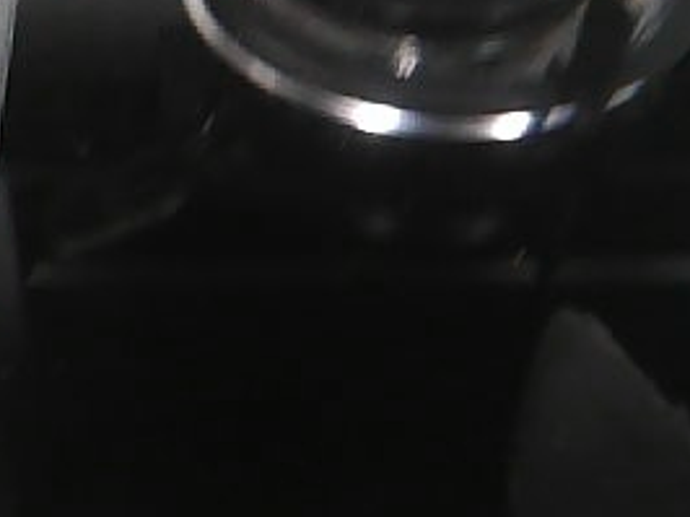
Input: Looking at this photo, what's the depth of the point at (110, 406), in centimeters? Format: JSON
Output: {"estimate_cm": 32.9}
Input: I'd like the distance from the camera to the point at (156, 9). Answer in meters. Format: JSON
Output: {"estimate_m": 0.437}
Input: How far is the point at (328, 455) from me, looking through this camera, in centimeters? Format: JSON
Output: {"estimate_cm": 32.7}
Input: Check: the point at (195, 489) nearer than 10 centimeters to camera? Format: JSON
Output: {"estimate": false}
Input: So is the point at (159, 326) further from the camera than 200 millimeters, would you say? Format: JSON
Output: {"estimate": true}
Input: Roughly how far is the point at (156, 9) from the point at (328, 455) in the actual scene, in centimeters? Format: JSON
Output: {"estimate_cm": 18.5}
